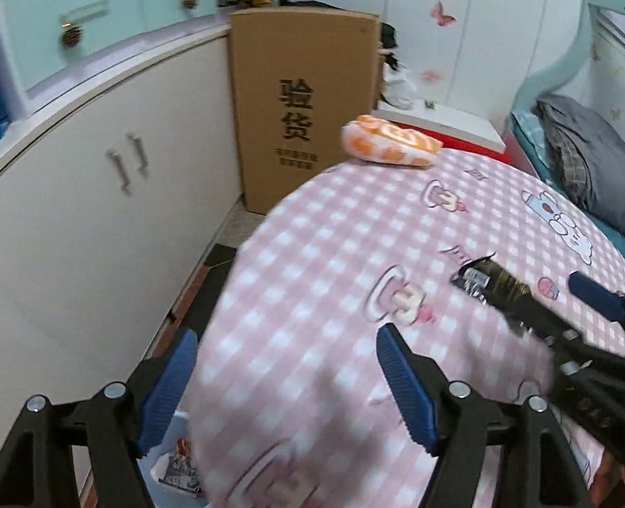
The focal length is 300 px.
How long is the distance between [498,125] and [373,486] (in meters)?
1.797

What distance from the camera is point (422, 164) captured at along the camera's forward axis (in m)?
0.321

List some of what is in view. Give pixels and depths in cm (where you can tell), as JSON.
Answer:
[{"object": "light blue bin", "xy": [171, 485]}, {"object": "tall cardboard box", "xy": [302, 104], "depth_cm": 86.8}]

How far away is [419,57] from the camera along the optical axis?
47.33 inches

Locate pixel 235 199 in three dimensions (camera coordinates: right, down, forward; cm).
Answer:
(-31.8, -23.0, 119.9)

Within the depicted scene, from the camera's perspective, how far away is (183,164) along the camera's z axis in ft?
2.522

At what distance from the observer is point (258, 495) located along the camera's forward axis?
0.123 m

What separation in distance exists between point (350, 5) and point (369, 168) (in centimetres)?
134.8

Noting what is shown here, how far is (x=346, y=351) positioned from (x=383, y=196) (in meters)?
0.167

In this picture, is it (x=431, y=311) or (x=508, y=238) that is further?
(x=508, y=238)

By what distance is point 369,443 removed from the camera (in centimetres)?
14.8

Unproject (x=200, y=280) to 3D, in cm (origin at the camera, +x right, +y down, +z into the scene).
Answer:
(-41.2, 9.9, 104.6)

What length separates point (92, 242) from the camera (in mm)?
496

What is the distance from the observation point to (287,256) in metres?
0.234

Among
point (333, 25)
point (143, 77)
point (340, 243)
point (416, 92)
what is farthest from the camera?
point (416, 92)

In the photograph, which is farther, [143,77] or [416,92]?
[416,92]

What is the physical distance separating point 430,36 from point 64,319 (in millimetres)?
1771

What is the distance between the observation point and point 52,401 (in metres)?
0.400
